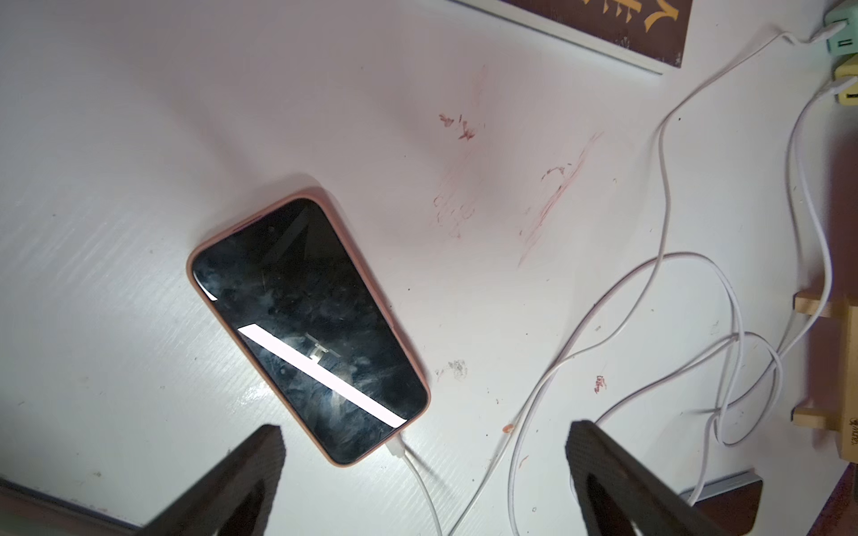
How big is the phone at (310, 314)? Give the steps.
Actual span ≈ 14.9 cm
Edge pixels: (244, 221), (394, 433)
Apparent span = sqrt((394 - 244)^2 + (433 - 221)^2) = 260 px
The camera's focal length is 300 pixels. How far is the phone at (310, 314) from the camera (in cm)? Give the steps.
Depth = focal length * actual span / apparent span = 300 * 14.9 / 260 = 17.2 cm
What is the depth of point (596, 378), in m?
0.264
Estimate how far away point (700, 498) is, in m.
0.336
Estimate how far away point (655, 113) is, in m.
0.238
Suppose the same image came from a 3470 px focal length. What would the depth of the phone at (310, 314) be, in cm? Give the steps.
Depth = focal length * actual span / apparent span = 3470 * 14.9 / 260 = 198.9 cm
